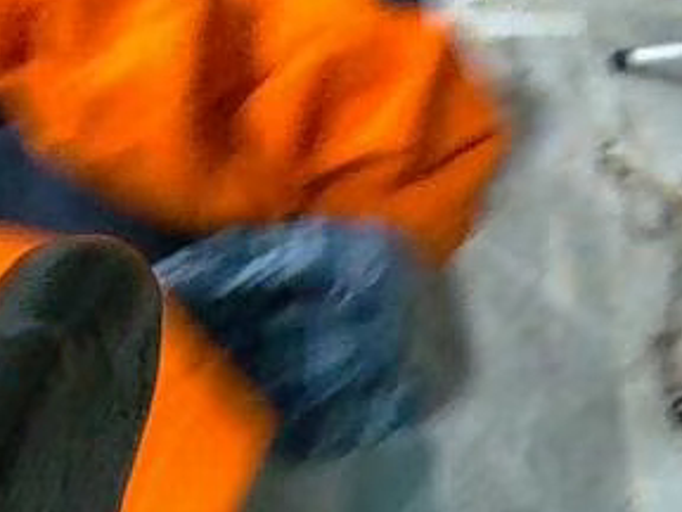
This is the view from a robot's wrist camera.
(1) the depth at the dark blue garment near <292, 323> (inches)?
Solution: about 9.4 inches
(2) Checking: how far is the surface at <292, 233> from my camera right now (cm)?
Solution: about 24.9 centimetres
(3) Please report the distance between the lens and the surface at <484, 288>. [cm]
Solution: about 104.3 centimetres
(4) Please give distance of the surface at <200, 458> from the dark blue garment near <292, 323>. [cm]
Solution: about 5.4 centimetres
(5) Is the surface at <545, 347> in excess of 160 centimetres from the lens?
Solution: no
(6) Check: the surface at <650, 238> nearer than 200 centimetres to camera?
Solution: yes
